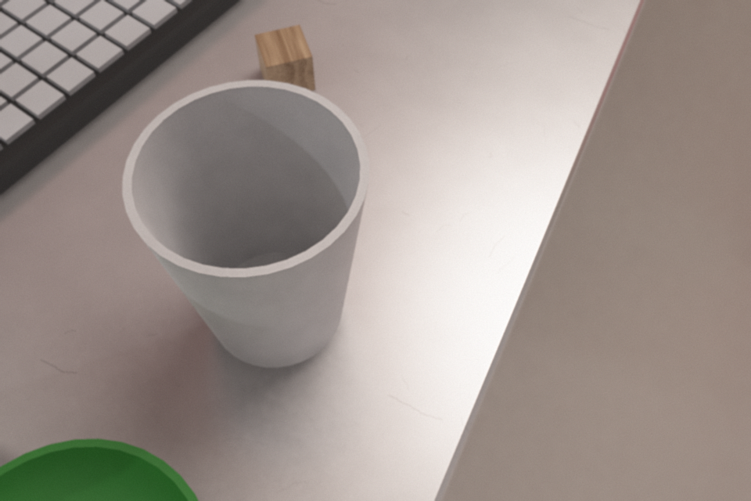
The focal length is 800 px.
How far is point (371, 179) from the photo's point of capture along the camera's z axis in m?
0.376

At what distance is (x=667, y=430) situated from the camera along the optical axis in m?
1.278

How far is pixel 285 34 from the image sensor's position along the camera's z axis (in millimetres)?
395

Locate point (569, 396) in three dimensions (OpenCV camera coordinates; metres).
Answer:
(0.319, 0.240, 1.308)

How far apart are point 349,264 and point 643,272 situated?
125.0cm

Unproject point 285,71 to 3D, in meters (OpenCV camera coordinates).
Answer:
(-0.044, -0.087, 0.389)

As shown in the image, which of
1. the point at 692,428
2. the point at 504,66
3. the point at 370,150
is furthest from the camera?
the point at 692,428

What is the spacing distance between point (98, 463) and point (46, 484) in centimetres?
2.0

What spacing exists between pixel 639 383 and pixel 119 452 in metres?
1.173

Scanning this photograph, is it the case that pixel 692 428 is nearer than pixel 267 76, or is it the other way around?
pixel 267 76

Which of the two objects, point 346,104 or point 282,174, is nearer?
point 282,174

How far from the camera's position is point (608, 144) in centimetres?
158.8

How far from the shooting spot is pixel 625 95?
5.433 feet

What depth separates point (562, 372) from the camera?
1.331 meters

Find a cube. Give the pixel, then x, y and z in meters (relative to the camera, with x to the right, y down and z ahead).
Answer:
(285, 57), at (-0.043, -0.093, 0.386)

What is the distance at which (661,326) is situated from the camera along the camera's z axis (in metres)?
1.375

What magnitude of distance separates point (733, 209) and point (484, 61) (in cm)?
125.2

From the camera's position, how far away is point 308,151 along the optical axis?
0.297m
